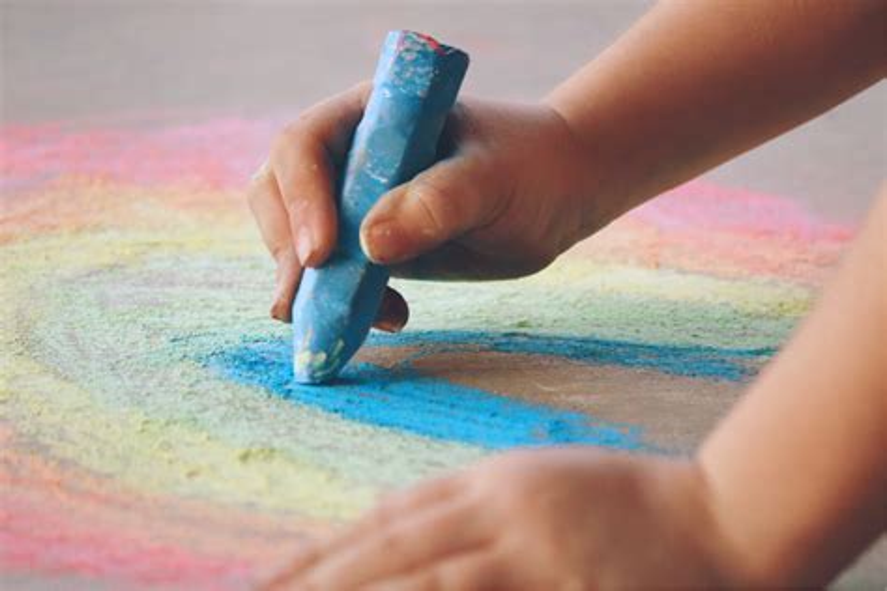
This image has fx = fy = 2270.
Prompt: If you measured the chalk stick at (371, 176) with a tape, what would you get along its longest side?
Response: approx. 10.0 centimetres

